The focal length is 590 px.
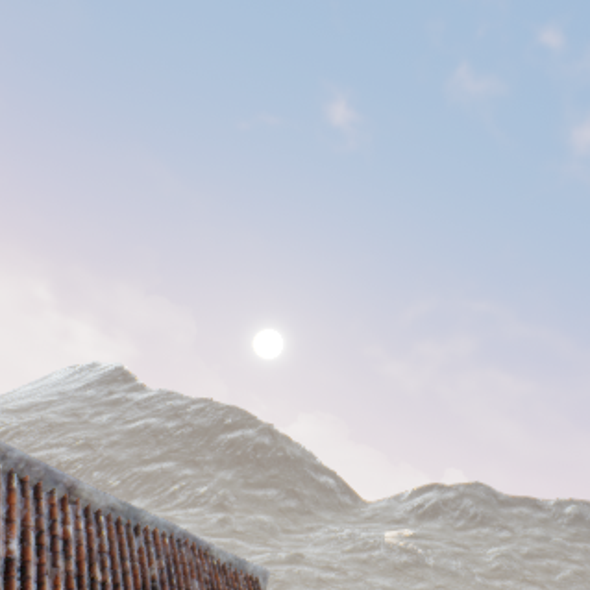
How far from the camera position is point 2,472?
22.0 feet

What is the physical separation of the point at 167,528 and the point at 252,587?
8.72 ft

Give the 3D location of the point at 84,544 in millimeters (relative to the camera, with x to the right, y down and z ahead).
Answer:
(-2414, 2998, 7121)

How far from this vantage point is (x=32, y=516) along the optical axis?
22.0 ft

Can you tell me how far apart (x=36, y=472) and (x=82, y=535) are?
934mm

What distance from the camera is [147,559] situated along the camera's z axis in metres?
8.14

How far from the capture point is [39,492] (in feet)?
23.0

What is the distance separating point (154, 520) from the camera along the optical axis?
8.70 meters

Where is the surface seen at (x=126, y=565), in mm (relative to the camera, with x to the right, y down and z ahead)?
(-2075, 3497, 7611)

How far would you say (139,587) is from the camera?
24.9 ft

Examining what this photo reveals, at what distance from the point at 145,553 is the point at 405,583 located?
70323 millimetres

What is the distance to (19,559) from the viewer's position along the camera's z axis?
6.21m

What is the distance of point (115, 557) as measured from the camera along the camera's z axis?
7.51 meters

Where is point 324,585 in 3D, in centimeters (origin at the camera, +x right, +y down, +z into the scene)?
(364, 3239, 6292)

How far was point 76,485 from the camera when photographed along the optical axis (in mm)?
7561
